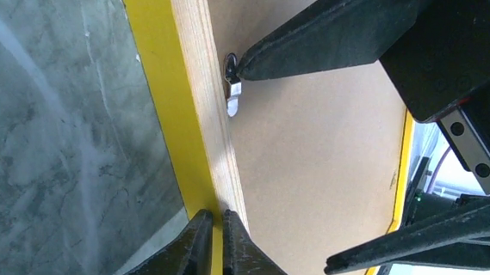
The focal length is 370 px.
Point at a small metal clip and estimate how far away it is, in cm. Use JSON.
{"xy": [232, 60], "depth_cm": 14.5}
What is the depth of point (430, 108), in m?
0.159
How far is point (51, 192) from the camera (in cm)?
10.7
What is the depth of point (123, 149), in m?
0.124
